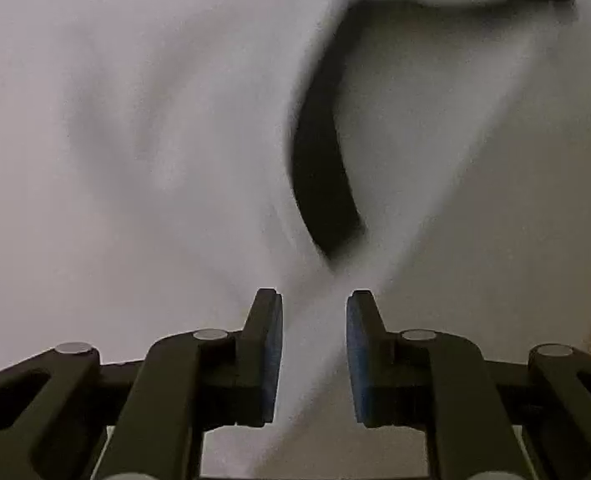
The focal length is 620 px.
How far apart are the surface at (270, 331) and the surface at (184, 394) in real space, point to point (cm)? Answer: Close to 2.9 cm.
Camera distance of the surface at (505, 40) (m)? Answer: I'd estimate 0.217 m.
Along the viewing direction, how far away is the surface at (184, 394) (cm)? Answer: It's roughly 8.2 cm from the lens.
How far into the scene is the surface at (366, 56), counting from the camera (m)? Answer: The surface at (366, 56) sits about 0.213 m away.
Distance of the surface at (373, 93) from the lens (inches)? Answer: Roughly 8.2 in.
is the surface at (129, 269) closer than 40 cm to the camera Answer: Yes.
